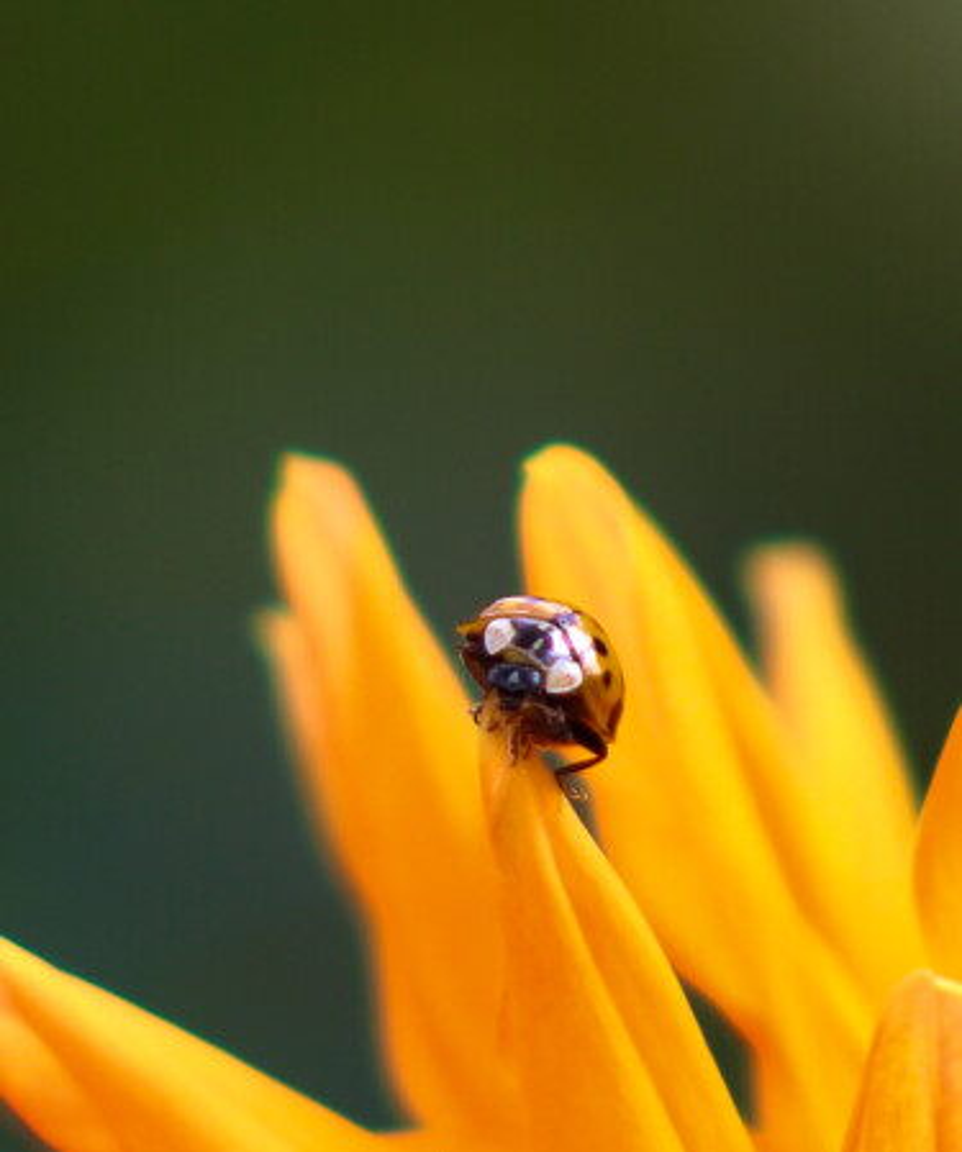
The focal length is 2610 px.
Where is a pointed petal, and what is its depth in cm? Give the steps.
Position in the image: (396, 796)
Opposite edges: (309, 463), (478, 1130)
Span in pixels = √((478 - 309)² + (1130 - 463)²) = 688 px
True span ≈ 2.6 cm
Distance from the camera = focal length · true span / span in pixels = 2610 · 2.6 / 688 = 9.9 cm
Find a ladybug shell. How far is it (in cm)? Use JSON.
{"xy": [552, 650], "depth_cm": 8.2}
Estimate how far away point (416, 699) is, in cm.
9.7
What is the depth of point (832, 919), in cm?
9.7
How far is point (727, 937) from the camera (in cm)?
9.6
